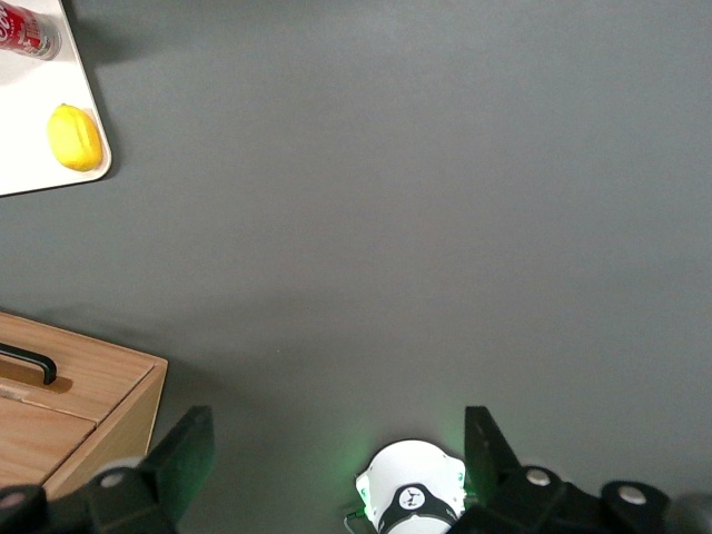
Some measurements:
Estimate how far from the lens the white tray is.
Looks like 55.1 cm.
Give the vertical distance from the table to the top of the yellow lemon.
Its top is 3.5 cm up.
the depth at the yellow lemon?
I'd estimate 53.9 cm.
